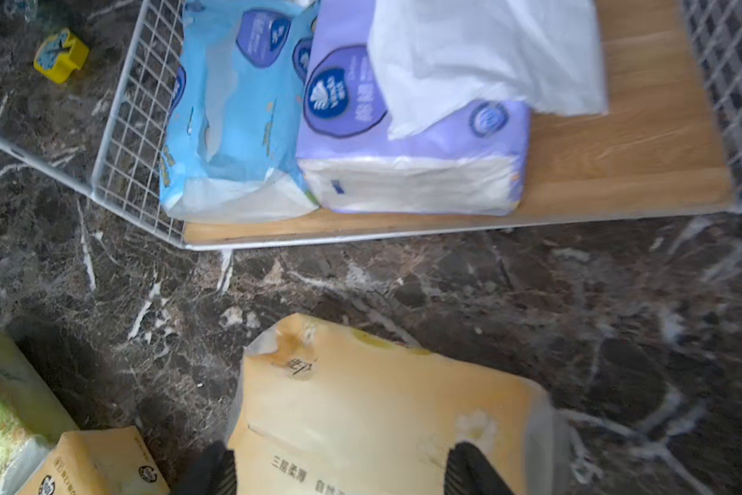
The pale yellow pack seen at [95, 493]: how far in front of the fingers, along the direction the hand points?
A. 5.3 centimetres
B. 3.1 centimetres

A

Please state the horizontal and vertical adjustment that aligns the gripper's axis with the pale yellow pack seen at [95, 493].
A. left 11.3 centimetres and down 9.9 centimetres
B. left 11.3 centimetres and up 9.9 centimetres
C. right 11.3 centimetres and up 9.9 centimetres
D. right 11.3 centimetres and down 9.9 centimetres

A

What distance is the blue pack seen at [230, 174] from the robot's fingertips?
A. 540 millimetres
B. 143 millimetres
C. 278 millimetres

B

